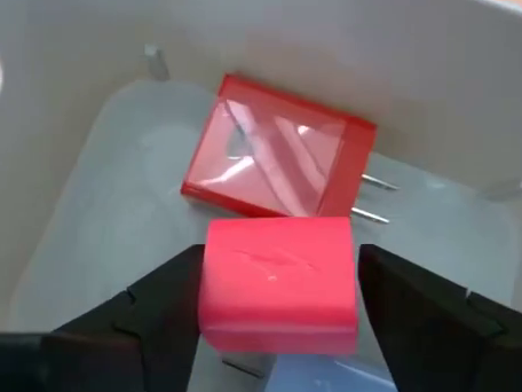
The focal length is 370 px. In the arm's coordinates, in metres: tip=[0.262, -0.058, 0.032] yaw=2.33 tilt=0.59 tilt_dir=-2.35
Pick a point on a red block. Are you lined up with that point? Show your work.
Red block: pixel (278, 284)
Spot straight below the gripper: (282, 258)
Gap right in the image ≈ -0.003 m
Gap up in the image ≈ -0.007 m
Image right, in the arm's axes = (cos(yaw), sin(yaw)) = (cos(2.33), sin(2.33)) = (-0.688, 0.725)
Image up, in the arm's axes = (-sin(yaw), cos(yaw)) = (-0.725, -0.688)
Move = gap right × image right + gap up × image up = -0.003 × (-0.688, 0.725) + (-0.007) × (-0.725, -0.688) = (0.007, 0.003) m
Goal = tip + move = (0.262, -0.058) + (0.007, 0.003) = (0.269, -0.055) m
Distance to move = √(0.007² + 0.003²) = 0.008 m
Lined up (within 0.02 m)? 0.008 < 0.02, so yes
